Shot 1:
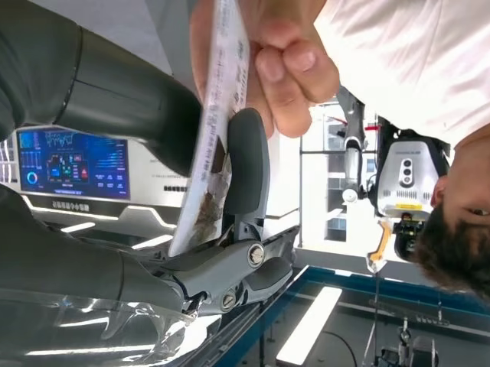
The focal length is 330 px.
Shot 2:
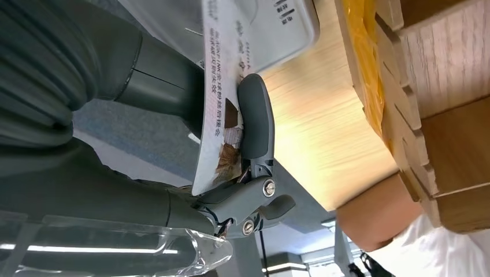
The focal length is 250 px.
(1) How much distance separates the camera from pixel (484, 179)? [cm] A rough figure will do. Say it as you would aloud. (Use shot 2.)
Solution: Fourteen centimetres.
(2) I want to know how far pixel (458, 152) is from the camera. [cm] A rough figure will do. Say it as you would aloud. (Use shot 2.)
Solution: Fifteen centimetres.
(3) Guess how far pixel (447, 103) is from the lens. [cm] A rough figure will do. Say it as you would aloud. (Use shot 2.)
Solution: Sixteen centimetres.
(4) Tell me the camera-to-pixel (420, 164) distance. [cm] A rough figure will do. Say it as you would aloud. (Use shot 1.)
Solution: One hundred sixty-four centimetres.
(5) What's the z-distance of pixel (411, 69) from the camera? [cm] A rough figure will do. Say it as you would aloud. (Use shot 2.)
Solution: Fifteen centimetres.
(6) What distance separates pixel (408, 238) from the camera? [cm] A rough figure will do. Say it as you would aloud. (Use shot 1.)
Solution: One hundred eighty centimetres.
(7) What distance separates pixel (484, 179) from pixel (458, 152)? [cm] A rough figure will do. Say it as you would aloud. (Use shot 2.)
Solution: Two centimetres.
